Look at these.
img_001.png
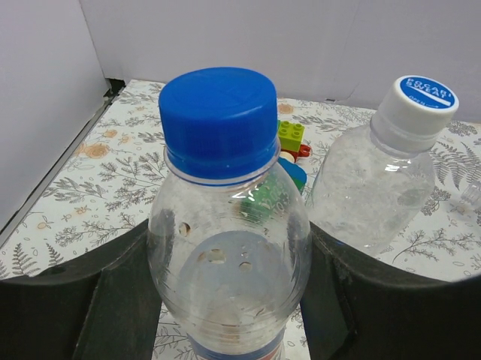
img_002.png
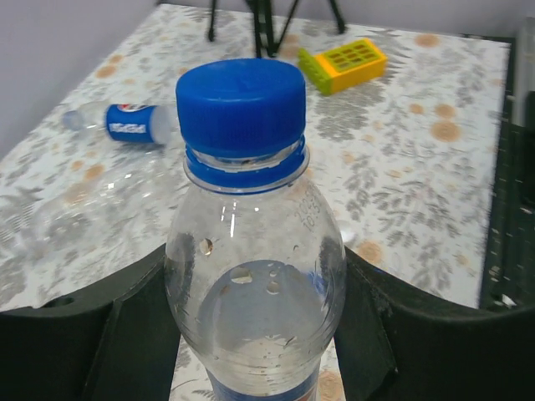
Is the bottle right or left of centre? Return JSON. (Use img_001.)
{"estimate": "right"}
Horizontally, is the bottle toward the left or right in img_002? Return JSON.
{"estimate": "left"}
